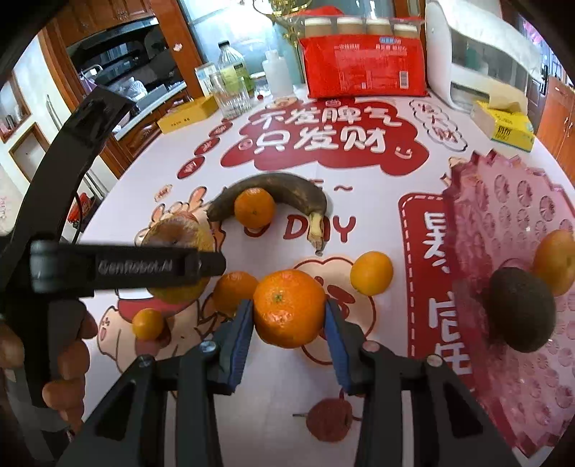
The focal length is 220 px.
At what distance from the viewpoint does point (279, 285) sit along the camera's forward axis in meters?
0.113

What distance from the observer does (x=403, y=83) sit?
0.336 m

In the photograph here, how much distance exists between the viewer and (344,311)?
0.542 feet

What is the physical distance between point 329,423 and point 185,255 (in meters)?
0.128

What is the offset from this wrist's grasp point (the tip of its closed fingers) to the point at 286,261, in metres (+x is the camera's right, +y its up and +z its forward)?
(-0.003, 0.023, 0.072)

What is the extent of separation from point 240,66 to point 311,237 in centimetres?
54.7

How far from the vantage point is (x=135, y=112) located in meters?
1.010

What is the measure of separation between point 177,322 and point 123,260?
0.480ft

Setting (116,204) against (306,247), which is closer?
(306,247)

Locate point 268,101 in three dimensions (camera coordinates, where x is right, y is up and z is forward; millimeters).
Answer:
(-50, 364, 461)

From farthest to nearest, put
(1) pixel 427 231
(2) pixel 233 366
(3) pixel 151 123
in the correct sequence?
(3) pixel 151 123
(1) pixel 427 231
(2) pixel 233 366

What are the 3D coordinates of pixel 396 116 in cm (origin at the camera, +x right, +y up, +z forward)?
(20.0, 24.1, 31.6)

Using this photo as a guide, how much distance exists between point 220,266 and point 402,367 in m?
0.137

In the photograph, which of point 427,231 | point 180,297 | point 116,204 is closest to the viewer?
point 180,297

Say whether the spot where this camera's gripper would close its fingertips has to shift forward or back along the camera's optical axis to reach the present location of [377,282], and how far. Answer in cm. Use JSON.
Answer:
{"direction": "forward", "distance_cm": 2.0}

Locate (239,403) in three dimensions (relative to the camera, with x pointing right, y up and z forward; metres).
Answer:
(-0.038, -0.123, 0.139)

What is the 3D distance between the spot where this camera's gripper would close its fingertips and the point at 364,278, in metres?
0.061

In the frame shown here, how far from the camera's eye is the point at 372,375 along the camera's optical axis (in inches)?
2.50

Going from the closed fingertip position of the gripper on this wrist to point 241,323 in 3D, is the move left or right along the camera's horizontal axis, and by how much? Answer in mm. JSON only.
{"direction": "left", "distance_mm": 22}

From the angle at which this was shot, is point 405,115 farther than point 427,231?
Yes

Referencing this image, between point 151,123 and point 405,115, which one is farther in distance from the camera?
point 151,123

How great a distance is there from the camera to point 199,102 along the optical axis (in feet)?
1.577

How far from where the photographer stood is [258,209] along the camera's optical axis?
0.206 m

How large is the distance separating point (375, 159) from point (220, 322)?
263 millimetres

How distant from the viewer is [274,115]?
0.396 metres

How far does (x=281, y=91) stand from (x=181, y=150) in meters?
0.291

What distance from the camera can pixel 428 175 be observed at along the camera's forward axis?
8.80 inches
